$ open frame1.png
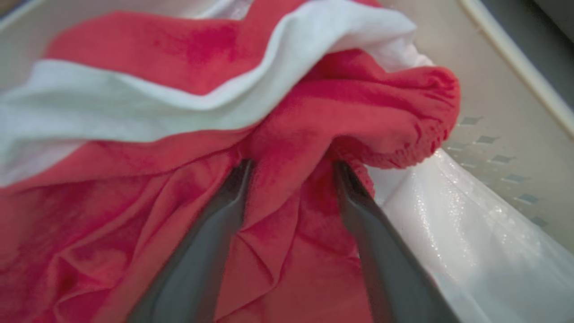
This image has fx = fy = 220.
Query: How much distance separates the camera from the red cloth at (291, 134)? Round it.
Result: Roughly 3 inches.
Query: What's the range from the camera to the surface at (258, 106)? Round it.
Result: Maybe 3 inches.
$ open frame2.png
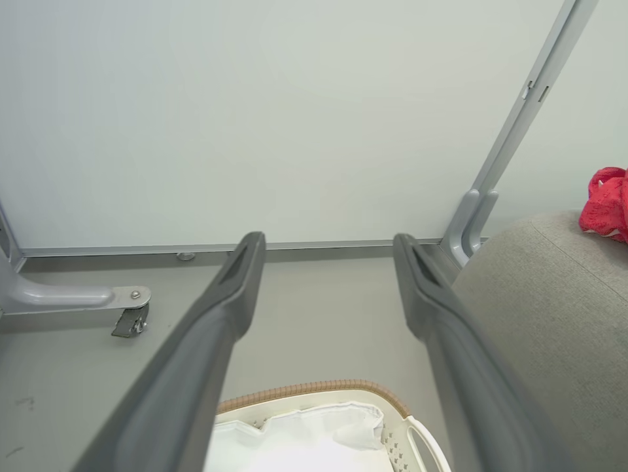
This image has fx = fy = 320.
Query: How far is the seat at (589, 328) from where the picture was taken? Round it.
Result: The seat at (589, 328) sits about 15 inches away.
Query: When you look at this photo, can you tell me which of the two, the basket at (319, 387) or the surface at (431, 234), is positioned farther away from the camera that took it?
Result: It's the surface at (431, 234).
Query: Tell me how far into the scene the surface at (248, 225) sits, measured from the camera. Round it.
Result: 26 inches or so.
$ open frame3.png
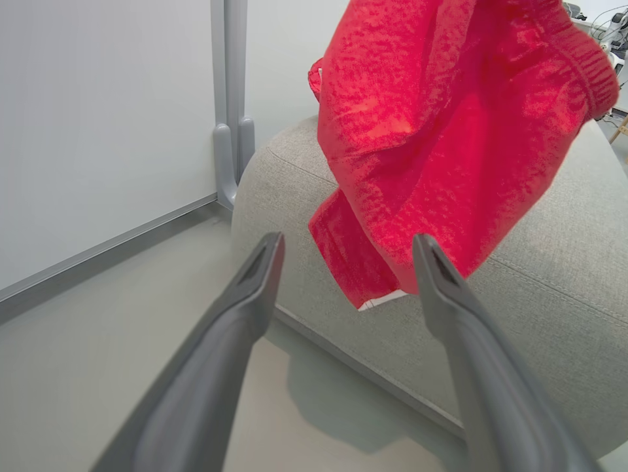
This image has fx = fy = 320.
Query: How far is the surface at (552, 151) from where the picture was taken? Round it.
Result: Estimated at 6 inches.
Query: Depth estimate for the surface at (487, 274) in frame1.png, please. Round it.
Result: About 4 inches.
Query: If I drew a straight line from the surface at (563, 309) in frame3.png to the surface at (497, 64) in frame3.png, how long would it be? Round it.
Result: approx 9 inches
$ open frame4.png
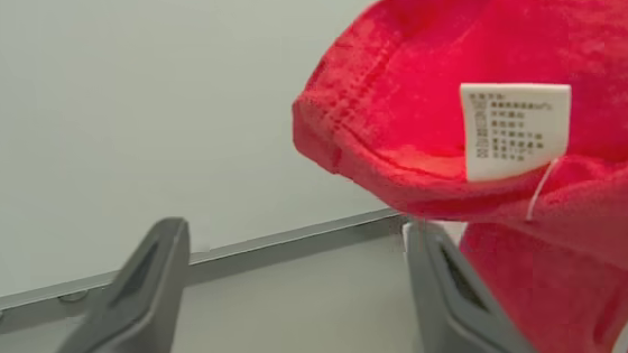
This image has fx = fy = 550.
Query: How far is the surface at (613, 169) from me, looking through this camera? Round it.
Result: About 5 inches from the camera.
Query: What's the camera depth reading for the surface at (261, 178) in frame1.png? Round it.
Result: It's roughly 3 inches from the lens.
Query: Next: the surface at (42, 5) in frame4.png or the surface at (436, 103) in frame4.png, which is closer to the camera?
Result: The surface at (436, 103) in frame4.png.
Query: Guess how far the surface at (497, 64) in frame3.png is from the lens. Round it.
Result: 7 inches, roughly.
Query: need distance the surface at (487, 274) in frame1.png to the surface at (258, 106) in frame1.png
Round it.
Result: Somewhere around 6 inches.
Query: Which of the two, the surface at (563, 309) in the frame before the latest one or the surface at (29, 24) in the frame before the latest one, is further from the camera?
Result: The surface at (29, 24) in the frame before the latest one, by depth.
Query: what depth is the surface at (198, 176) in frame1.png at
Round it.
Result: The camera is 4 inches from the surface at (198, 176) in frame1.png.
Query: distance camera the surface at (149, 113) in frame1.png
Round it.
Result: That's 3 inches.
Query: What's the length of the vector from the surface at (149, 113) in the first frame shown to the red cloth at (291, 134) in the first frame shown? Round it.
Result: 2 inches
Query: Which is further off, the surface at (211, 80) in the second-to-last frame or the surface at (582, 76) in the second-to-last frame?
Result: The surface at (211, 80) in the second-to-last frame sits farther back.
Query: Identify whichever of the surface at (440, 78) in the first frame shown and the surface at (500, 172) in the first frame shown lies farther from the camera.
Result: The surface at (500, 172) in the first frame shown is further away.
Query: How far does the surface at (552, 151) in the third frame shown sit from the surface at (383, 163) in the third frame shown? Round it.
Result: It comes to 4 inches.
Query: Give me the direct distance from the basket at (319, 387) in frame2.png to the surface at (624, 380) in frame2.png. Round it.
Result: About 14 inches apart.
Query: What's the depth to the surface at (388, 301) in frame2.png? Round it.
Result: The depth is 30 inches.
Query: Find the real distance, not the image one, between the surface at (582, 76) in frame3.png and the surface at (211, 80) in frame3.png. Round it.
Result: My estimate is 24 inches.
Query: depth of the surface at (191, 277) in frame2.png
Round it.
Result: Roughly 28 inches.
